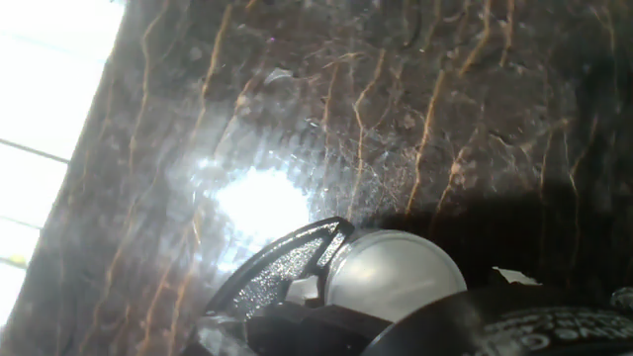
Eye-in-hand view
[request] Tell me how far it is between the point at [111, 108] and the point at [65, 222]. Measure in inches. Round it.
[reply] 3 inches
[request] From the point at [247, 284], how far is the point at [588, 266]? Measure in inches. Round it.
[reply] 9 inches
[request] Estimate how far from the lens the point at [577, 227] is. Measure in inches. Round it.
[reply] 11 inches
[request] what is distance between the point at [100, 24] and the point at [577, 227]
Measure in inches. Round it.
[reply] 13 inches
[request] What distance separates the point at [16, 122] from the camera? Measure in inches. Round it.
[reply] 11 inches
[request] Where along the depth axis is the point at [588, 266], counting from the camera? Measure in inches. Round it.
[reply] 11 inches
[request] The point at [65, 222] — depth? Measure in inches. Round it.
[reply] 11 inches
